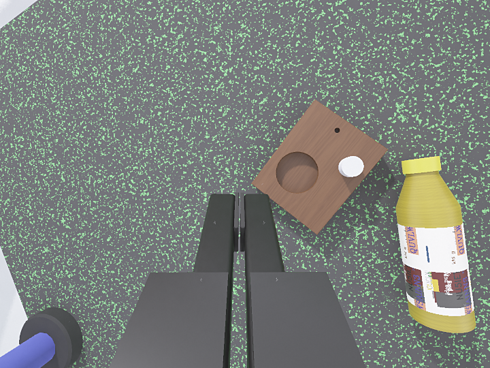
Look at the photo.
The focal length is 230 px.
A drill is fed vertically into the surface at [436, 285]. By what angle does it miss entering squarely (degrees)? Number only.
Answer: 25
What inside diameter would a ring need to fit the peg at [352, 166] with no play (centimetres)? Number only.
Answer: 2.0
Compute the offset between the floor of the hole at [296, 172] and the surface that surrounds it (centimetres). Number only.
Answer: 1.0
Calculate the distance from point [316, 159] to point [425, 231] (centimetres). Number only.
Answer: 11.6
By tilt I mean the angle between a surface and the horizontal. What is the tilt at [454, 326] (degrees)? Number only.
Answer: 4
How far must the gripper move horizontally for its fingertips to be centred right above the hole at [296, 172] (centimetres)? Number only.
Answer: 3.7
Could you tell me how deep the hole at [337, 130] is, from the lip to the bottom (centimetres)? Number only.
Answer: 0.8
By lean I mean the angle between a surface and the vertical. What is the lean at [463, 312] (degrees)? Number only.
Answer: 74
